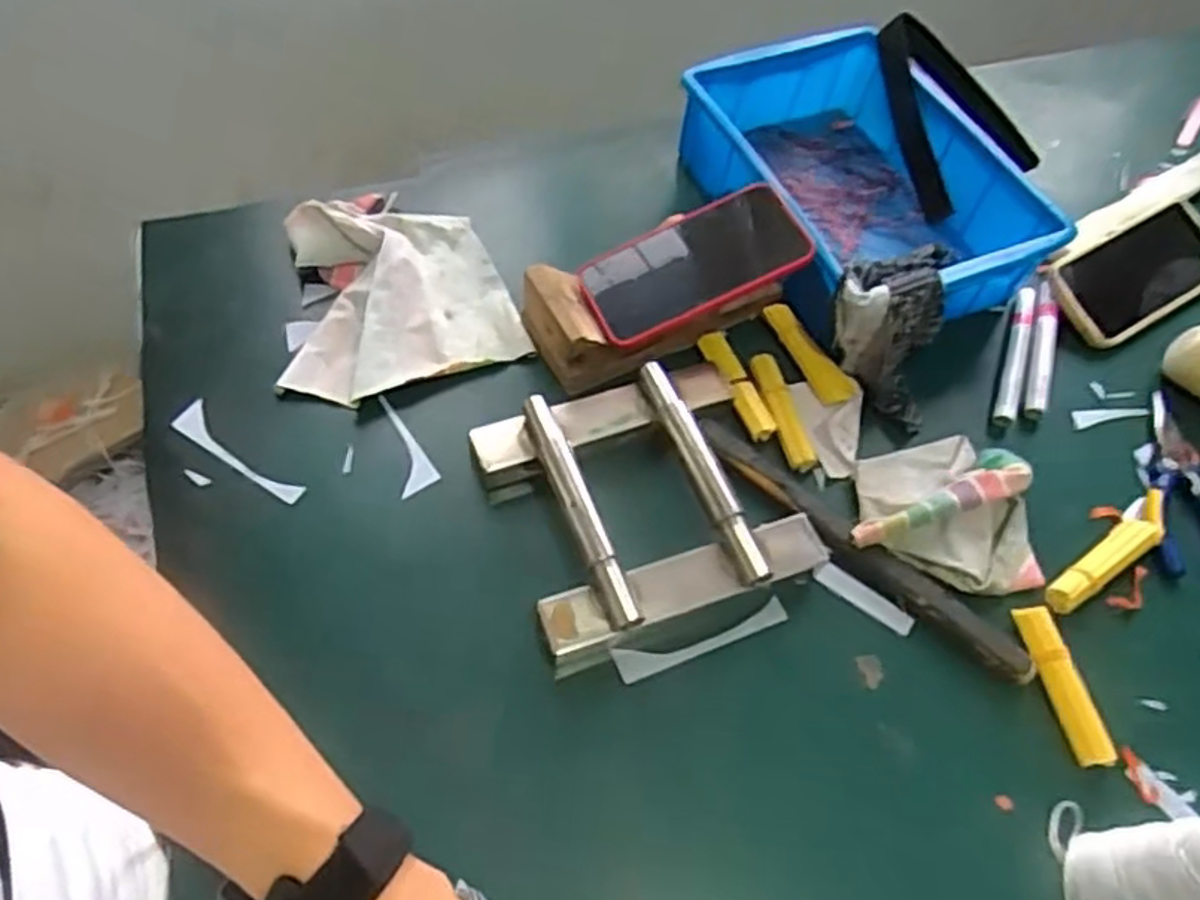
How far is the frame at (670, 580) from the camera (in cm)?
61.7
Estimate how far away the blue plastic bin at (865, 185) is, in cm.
75.9
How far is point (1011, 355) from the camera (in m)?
0.698
